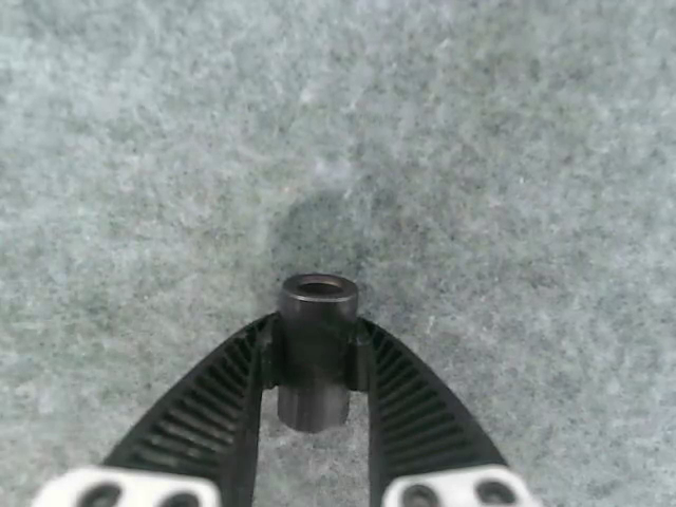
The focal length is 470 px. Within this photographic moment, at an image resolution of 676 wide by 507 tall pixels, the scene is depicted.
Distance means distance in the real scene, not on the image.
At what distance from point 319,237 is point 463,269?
0.04 metres

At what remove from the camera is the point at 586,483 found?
141mm

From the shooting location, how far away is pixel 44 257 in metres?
0.12

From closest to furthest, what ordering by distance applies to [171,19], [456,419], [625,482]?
[456,419]
[171,19]
[625,482]

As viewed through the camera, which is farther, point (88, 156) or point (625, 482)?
point (625, 482)

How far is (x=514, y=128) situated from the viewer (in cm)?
12.5

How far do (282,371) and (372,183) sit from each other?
0.173 feet

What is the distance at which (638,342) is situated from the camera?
0.14 m

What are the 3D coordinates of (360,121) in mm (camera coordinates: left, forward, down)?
(-3, 122, -34)

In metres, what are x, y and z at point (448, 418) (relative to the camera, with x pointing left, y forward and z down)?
(-0.019, 0.091, 0.031)

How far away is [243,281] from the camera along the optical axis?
0.12 metres

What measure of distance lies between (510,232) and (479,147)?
2.5 cm

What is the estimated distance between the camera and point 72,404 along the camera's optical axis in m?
0.12

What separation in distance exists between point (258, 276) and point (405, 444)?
0.193 ft

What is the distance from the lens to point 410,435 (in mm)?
88

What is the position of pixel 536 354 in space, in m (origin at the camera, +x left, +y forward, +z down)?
(-0.053, 0.135, 0.028)

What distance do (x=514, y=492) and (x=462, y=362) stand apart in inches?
2.36

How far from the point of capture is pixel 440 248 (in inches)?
5.04

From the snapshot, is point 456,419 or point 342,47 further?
point 342,47

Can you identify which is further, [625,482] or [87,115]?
[625,482]

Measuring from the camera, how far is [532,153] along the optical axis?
12.7 cm

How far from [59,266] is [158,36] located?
62 mm

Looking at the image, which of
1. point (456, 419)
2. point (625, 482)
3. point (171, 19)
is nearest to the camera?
point (456, 419)
